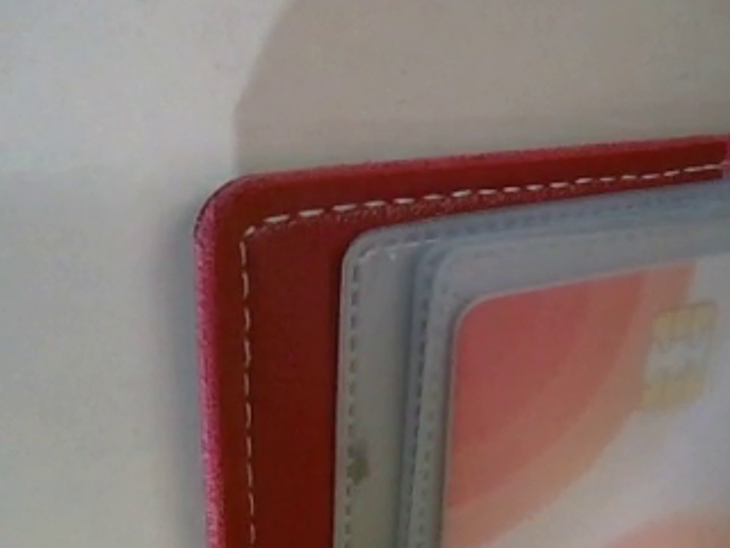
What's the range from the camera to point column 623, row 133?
9 centimetres
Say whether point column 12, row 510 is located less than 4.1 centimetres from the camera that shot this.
No
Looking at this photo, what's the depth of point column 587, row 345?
9 centimetres
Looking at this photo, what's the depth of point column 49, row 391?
7 centimetres
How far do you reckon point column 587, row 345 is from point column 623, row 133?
2 centimetres
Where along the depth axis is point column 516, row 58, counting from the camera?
8 centimetres
